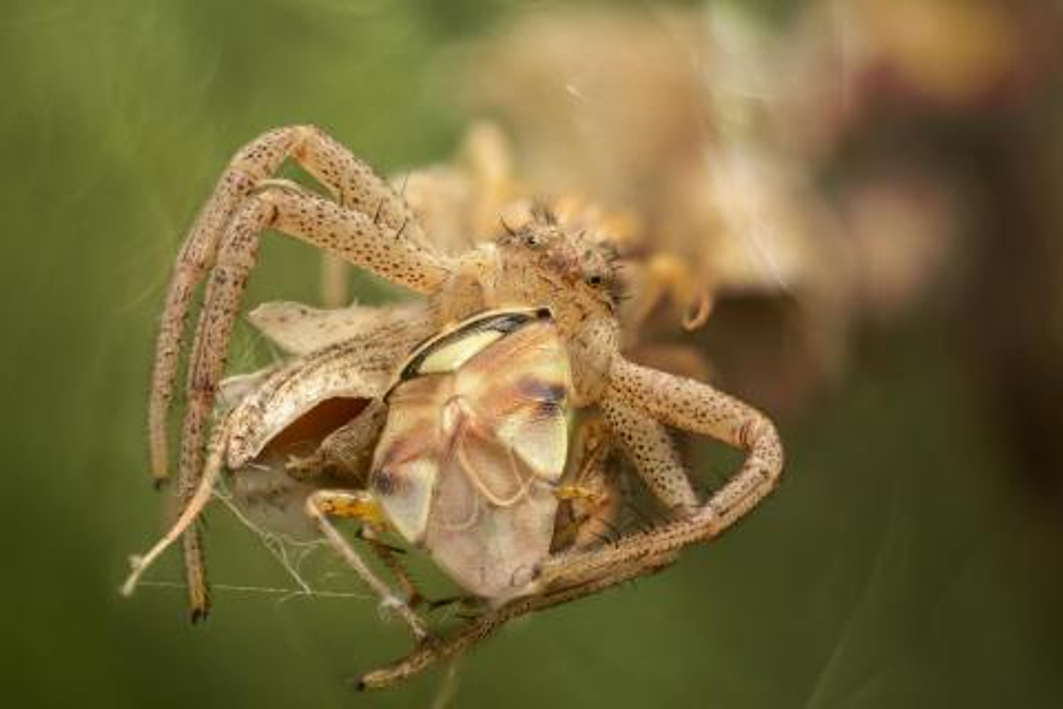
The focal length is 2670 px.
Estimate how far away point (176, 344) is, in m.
0.07
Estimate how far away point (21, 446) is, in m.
0.09
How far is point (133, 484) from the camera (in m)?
0.09
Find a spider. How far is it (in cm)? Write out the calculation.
Location: (450, 300)
Endpoints: (184, 251), (760, 499)
Size in the image = sqrt((760 - 184)^2 + (499 - 251)^2) = 627 px
True size ≈ 1.7 cm
Depth = focal length * true size / size in the image = 2670 * 1.7 / 627 = 7.2 cm
